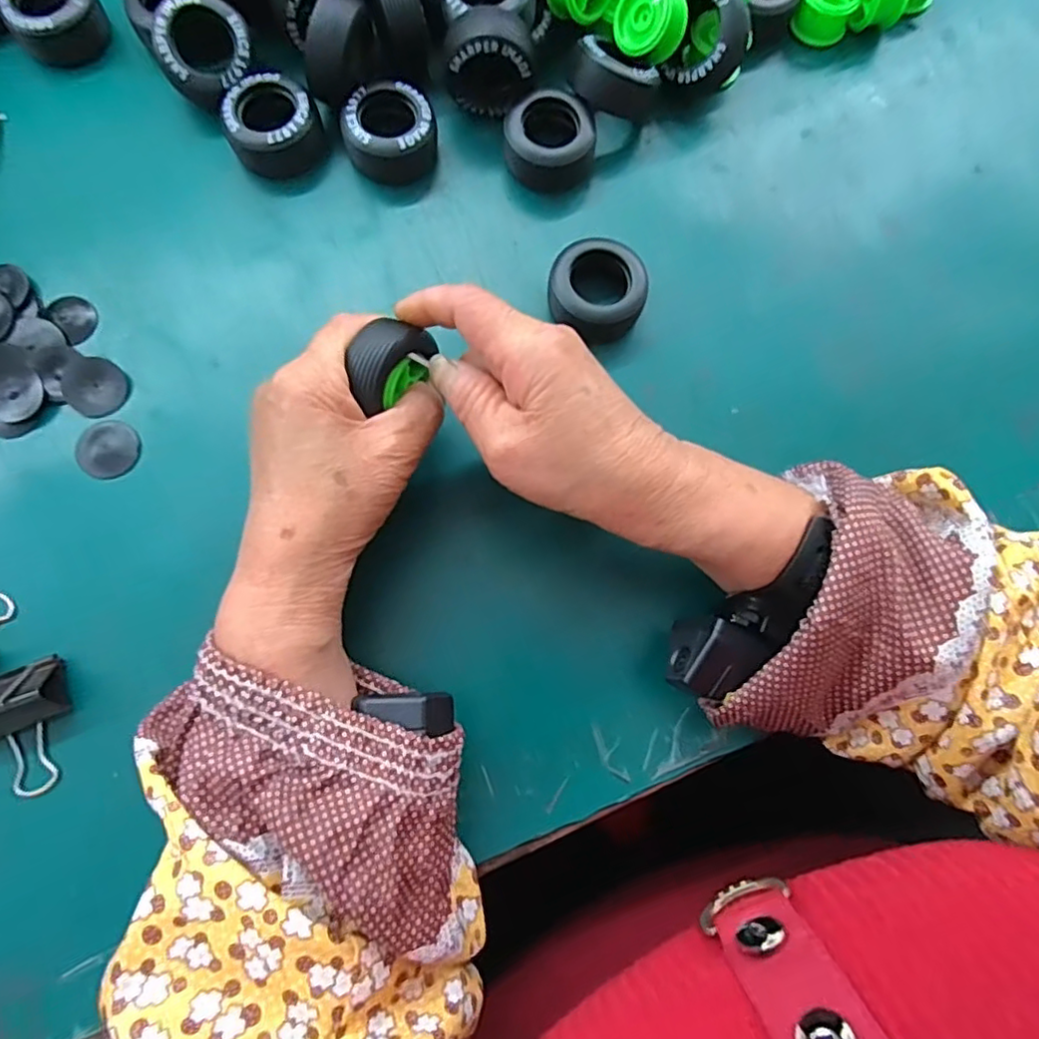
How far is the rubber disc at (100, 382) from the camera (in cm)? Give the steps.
Edge pixels: (60, 386), (131, 386)
Real size ≈ 3.5 cm
Size in the image = 131 - 60 = 71 px
Focal length ≈ 620 px
Depth = focal length × real size / size in the image = 620 × 3.5 / 71 = 30.6 cm
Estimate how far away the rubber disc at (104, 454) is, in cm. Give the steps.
Edge pixels: (74, 450), (142, 450)
Real size ≈ 3.2 cm
Size in the image = 142 - 74 = 68 px
Depth = focal length × real size / size in the image = 620 × 3.2 / 68 = 29.2 cm
